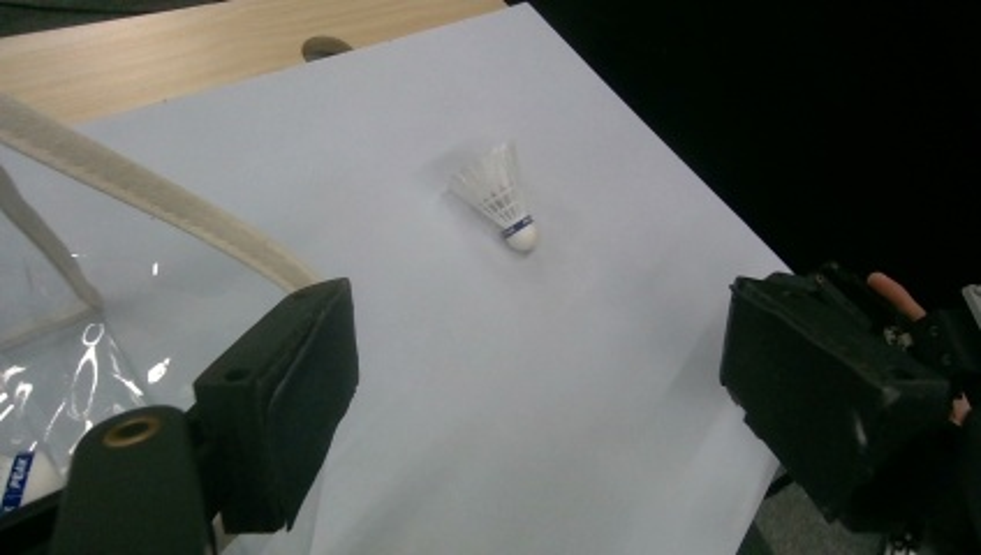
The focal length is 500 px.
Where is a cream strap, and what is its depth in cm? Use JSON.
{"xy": [35, 135], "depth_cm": 12.0}
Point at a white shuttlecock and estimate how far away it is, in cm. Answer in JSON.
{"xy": [484, 181], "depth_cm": 37.0}
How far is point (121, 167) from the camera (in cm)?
13.0
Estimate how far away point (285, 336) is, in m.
0.076
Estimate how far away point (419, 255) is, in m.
0.368
